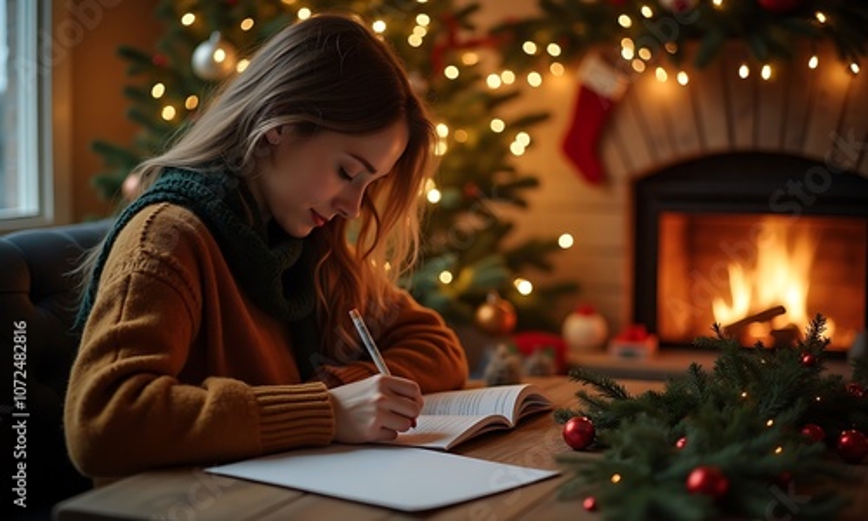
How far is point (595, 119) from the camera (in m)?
3.680
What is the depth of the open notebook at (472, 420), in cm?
159.3
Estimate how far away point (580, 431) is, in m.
1.420
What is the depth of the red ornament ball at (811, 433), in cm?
139.5
